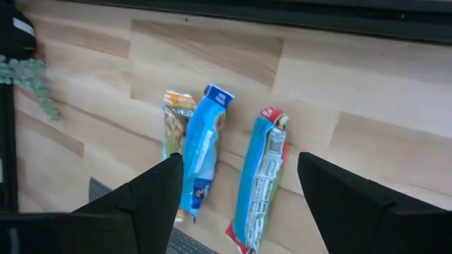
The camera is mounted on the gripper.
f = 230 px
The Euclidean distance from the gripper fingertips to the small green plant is 381 millimetres.
